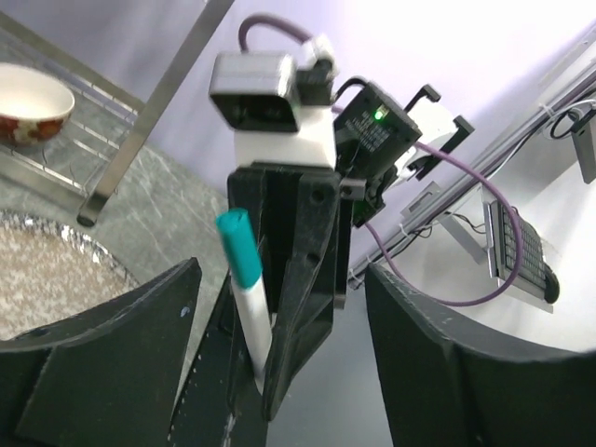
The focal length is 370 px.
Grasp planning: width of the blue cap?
1.2 cm
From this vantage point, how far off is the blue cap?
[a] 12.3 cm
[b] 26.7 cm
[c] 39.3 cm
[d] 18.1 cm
a
